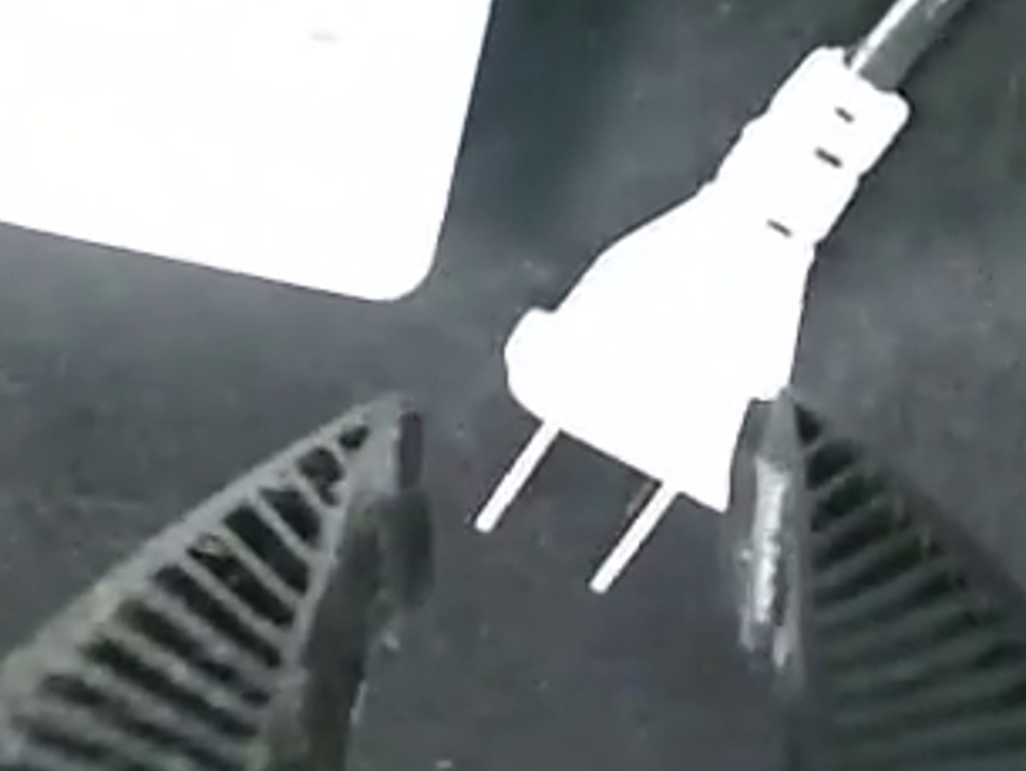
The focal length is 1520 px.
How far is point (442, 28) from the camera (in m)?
0.112
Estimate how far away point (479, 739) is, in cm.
16.9
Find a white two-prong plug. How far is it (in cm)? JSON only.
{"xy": [677, 331], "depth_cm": 13.7}
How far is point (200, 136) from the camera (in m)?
0.115
